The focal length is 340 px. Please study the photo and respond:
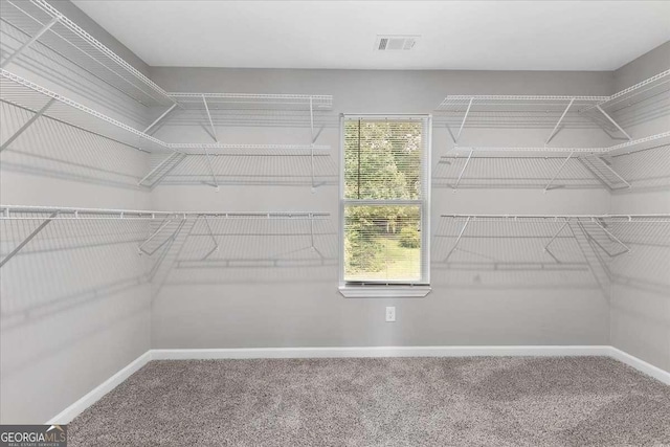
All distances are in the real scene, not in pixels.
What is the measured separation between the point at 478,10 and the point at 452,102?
759 mm

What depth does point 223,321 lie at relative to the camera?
2.67 m

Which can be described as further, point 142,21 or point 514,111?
point 514,111

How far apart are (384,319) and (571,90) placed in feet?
7.61

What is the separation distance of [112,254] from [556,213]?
128 inches

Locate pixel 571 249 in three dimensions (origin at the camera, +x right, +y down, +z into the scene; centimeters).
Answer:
(188, 21, 271)

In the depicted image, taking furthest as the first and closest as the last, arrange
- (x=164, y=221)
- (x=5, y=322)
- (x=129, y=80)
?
(x=164, y=221) > (x=129, y=80) > (x=5, y=322)

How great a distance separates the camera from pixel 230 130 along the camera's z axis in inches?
105

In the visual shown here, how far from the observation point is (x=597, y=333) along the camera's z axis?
2.72 m

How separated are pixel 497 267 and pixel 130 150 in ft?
9.46

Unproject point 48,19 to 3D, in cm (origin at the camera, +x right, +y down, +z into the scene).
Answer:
(-138, -98, 164)

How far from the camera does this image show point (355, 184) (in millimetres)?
2742

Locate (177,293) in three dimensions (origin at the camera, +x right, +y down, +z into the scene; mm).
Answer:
(-1230, 547, 2660)

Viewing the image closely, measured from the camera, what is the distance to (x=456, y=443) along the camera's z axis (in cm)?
165

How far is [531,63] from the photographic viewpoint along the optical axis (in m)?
2.55

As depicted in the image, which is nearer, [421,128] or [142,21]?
[142,21]

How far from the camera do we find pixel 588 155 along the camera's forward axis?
268cm

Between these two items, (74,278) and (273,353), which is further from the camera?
(273,353)

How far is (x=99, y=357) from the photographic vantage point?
2061 millimetres

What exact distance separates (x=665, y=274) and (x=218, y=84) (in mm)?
3433

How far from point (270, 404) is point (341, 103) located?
84.6 inches

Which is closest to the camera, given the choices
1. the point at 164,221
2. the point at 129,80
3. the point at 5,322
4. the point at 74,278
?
the point at 5,322

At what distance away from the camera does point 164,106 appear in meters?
2.66
